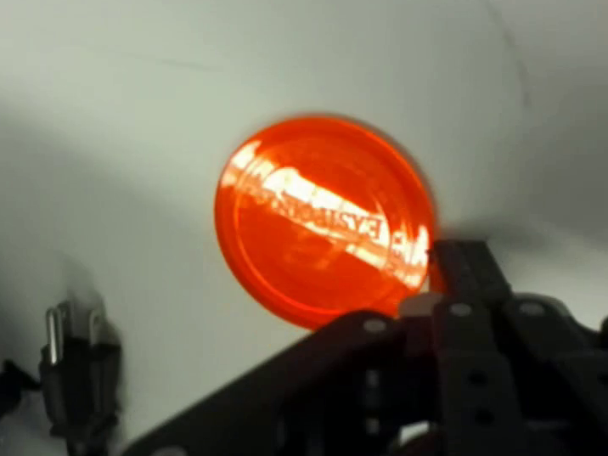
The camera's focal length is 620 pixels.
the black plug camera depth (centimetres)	22
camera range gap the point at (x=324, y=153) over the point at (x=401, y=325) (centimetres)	5
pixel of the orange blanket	no orange blanket in view
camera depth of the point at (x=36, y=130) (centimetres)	21
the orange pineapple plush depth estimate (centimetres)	not visible
